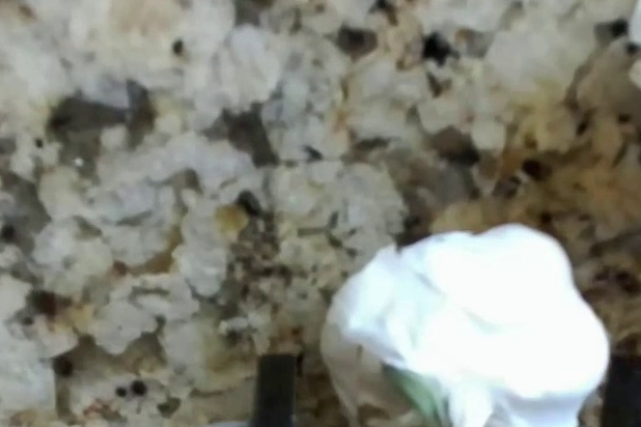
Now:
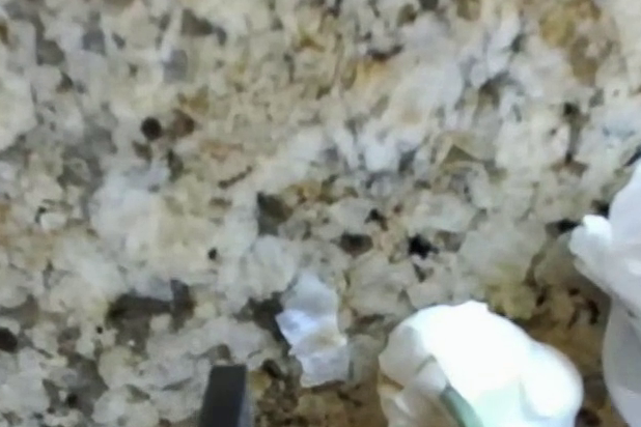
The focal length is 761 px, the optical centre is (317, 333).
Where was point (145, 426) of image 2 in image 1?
[97, 270]
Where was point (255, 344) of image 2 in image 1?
[230, 171]
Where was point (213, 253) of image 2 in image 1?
[178, 46]
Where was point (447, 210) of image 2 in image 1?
[473, 1]
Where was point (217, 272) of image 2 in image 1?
[183, 72]
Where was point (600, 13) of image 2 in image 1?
out of view
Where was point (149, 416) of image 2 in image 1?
[102, 257]
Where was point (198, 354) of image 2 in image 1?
[160, 181]
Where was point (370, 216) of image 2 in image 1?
[376, 4]
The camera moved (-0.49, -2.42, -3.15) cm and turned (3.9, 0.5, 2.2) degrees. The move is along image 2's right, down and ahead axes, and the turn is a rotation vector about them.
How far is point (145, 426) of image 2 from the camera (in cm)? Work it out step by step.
Match in image 1: (97, 270)
Lens distortion: small
Without the rotation = (97, 270) rotated by (-3.9, -0.5, -2.2) degrees = (89, 330)
Shift in y = 330 − 426 = -96 px
Pixels from centre = 330 − 333 = -3 px
Depth = (focal length × move down − pixels from centre × move ahead) ÷ shift = (761 × (-2.42) − (-3) × (-3.15)) ÷ (-96) = (-1841.62 − 9.45) ÷ (-96) = -1851.07 ÷ (-96) = 19.3 cm
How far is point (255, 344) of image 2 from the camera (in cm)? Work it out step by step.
Match in image 1: (230, 171)
Lens distortion: small
Without the rotation = (230, 171) rotated by (-3.9, -0.5, -2.2) degrees = (219, 228)
Shift in y = 228 − 344 = -116 px
Pixels from centre = 228 − 333 = -105 px
Depth = (focal length × move down − pixels from centre × move ahead) ÷ shift = (761 × (-2.42) − (-105) × (-3.15)) ÷ (-116) = (-1841.62 − 330.75) ÷ (-116) = -2172.37 ÷ (-116) = 18.7 cm
